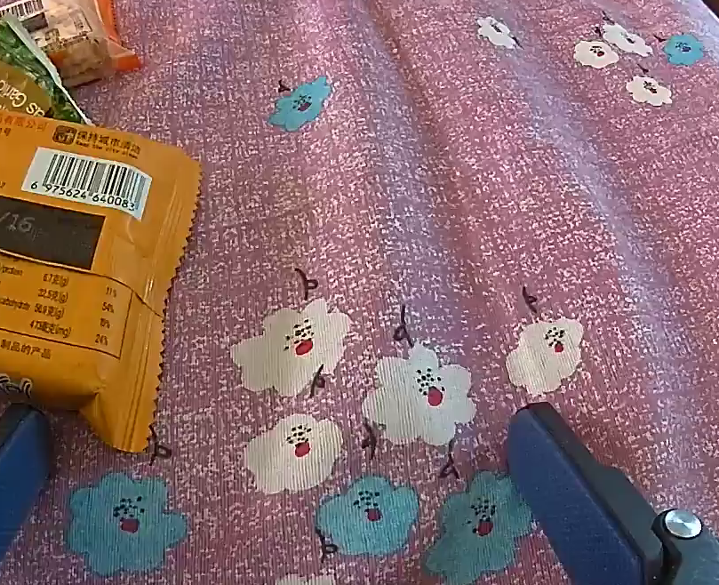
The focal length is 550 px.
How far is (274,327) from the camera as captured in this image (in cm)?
12.5

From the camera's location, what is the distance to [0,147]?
0.110 m

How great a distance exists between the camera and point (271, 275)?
133mm

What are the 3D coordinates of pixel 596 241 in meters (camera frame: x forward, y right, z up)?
(0.142, 0.067, 0.013)

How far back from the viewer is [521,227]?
5.65 inches

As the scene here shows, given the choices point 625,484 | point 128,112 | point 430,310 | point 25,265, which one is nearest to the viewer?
point 625,484

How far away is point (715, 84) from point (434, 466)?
206 mm

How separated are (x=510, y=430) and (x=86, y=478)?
9.0cm

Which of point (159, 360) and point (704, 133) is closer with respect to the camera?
point (159, 360)

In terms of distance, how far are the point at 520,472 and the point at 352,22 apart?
169 millimetres

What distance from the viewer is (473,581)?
98mm

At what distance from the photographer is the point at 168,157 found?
13.3 centimetres

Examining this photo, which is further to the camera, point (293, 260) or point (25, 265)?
point (293, 260)

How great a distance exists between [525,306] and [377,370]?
4.1cm

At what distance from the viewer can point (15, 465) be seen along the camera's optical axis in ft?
0.271

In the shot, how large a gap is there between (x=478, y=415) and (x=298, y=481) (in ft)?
0.135

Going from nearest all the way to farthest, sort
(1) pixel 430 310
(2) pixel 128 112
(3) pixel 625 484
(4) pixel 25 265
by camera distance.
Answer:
(3) pixel 625 484, (4) pixel 25 265, (1) pixel 430 310, (2) pixel 128 112

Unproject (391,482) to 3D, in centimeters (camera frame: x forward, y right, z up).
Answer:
(10.7, 0.7, -3.9)

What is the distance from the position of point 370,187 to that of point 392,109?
3.5cm

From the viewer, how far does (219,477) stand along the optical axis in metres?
0.106

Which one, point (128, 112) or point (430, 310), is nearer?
point (430, 310)

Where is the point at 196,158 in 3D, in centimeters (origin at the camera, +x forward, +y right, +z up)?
(15.1, -4.7, 3.9)

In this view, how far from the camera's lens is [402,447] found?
0.112 m
